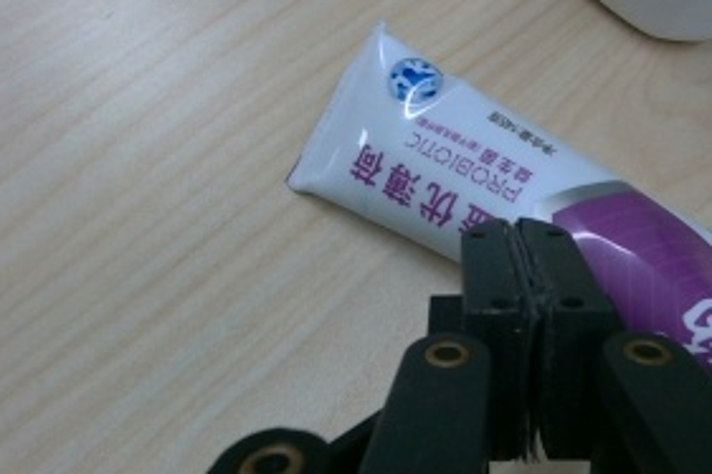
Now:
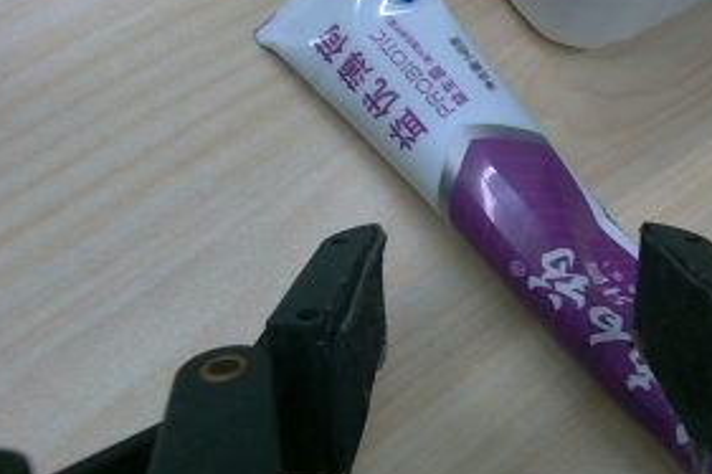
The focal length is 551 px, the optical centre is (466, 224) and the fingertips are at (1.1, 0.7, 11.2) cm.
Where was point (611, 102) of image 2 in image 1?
out of view
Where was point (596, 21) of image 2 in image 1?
[707, 12]
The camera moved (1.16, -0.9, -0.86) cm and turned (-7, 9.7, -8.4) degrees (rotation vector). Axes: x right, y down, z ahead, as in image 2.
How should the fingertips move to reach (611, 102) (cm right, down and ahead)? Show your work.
Match in image 1: out of view, so can't triangulate
Estimated depth ≈ 15.8 cm
Right of the camera = (x - centre x) * depth / focal length = (611 - 466) * 15.8 / 551 = 4.2 cm
Down from the camera = (y - centre y) * depth / focal length = (102 - 224) * 15.8 / 551 = -3.5 cm
From the fingertips = (right, down, depth) - fingertips = (4.2, -3.5, 15.8) - (1.1, 0.7, 11.2) = (3.1, -4.2, 4.6) cm
Would the fingertips close on that exact spot? no
